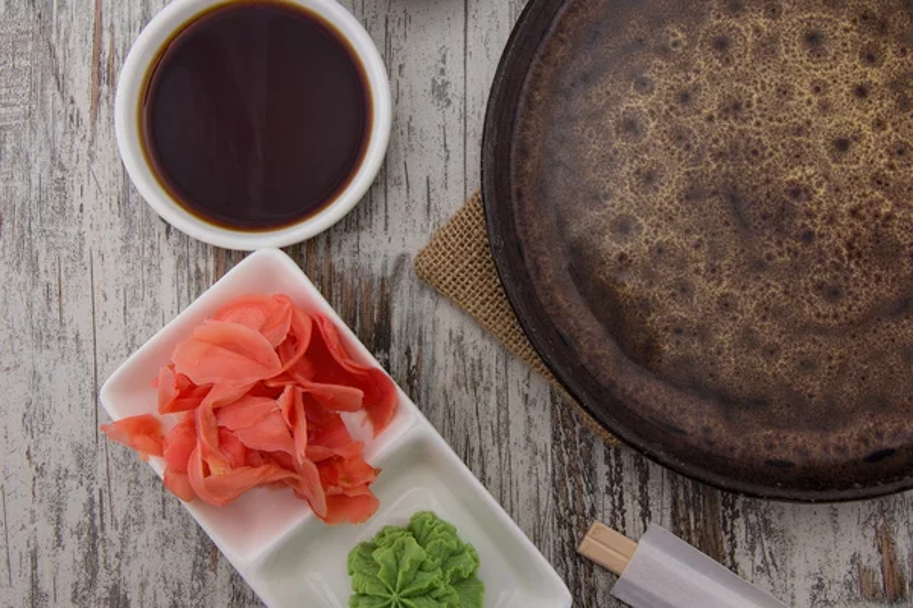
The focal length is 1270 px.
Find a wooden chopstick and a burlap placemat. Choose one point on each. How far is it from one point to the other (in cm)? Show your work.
Wooden chopstick: pixel (607, 547), depth ~ 40.5 cm
Burlap placemat: pixel (483, 291), depth ~ 40.5 cm
Difference in the image plane ~ 9.1 cm
Depth difference = 40.5 - 40.5 = 0.0 cm
Distance = sqrt(difference in the image plane**2 + depth difference**2) = sqrt(9.1**2 + 0.0**2) = 9.1 cm
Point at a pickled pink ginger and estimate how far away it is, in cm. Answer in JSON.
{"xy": [264, 411], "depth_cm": 36.8}
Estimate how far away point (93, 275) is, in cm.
42.5
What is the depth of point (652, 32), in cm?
35.8
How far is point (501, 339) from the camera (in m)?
0.406
